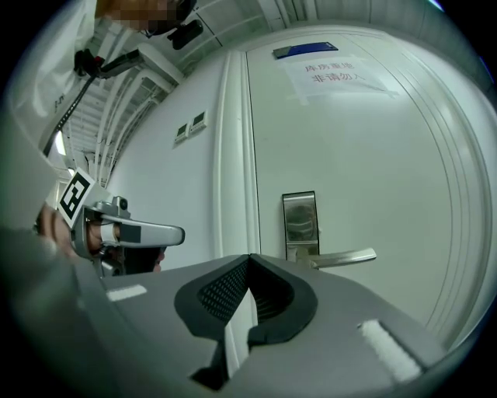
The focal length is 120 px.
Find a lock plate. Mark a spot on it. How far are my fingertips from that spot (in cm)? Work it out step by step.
Where the fingertips would meet: pixel (242, 252), depth ≈ 10.7 cm
Lock plate: pixel (300, 221), depth ≈ 22.7 cm
Ahead = object depth − fingertip depth = 22.7 − 10.7 = 12.0 cm
Right of the fingertips ≈ 11.2 cm
Down from the fingertips ≈ -0.3 cm
Total distance = √(ahead² + right² + down²) = √(12.0² + 11.2² + (-0.3)²) = 16.4 cm
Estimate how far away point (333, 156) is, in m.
0.220
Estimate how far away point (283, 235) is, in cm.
24.8
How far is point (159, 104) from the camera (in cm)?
79.8
